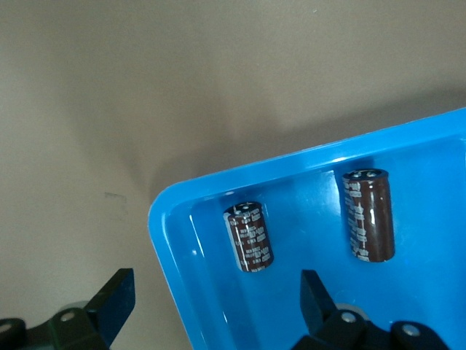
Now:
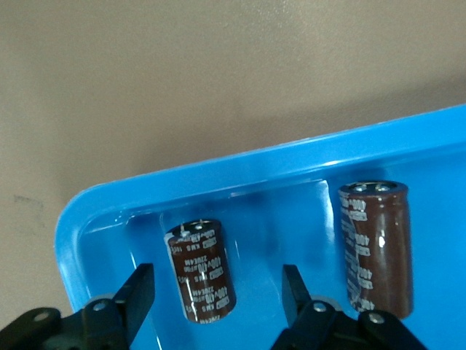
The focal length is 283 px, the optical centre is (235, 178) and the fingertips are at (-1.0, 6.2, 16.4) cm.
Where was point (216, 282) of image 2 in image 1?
[261, 244]
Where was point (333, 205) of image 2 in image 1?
[339, 187]
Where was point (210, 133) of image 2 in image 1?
[249, 141]
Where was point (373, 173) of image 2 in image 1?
[366, 163]
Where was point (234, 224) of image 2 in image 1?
[269, 204]
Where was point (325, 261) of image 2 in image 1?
[334, 226]
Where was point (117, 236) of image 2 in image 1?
[186, 216]
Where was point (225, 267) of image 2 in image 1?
[266, 233]
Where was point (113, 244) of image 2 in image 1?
[184, 222]
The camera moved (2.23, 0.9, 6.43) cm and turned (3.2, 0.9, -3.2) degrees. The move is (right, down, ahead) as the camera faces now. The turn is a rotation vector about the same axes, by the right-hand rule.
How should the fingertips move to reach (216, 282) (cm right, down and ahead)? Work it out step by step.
In image 1: (261, 244)
Lens distortion: small
With the camera's turn undone = (261, 244) rotated by (-3.2, -0.9, 3.2) degrees = (253, 262)
Disparity in x = 253 - 216 = 37 px
Pixels from centre = 253 - 235 = 18 px
Depth = (focal length · move right - pixels from centre · move ahead) / disparity = (283 · 2.23 - 18 · 6.43) / 37 = (631.09 - 115.74) / 37 = 515.35 / 37 = 13.9 cm
Right of the camera = (x - centre x) · depth / focal length = (216 - 235) · 13.9 / 283 = -0.9 cm
Down from the camera = (y - centre y) · depth / focal length = (282 - 178) · 13.9 / 283 = 5.1 cm
Offset = (right, down, depth) - fingertips = (-0.9, 5.1, 13.9) - (-1.0, 6.2, 16.4) = (0.1, -1.1, -2.5) cm
Between the fingers? maybe
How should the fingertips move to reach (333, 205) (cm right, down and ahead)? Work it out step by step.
In image 1: (339, 187)
Lens distortion: small
With the camera's turn undone = (339, 187) rotated by (-3.2, -0.9, 3.2) degrees = (333, 208)
Disparity in y = 208 - 205 = 3 px, too small to triangulate
Estimated depth ≈ 15.2 cm
Right of the camera = (x - centre x) · depth / focal length = (333 - 235) · 15.2 / 283 = 5.3 cm
Down from the camera = (y - centre y) · depth / focal length = (205 - 178) · 15.2 / 283 = 1.5 cm
Offset = (right, down, depth) - fingertips = (5.3, 1.5, 15.2) - (-1.0, 6.2, 16.4) = (6.3, -4.7, -1.2) cm
Between the fingers? no
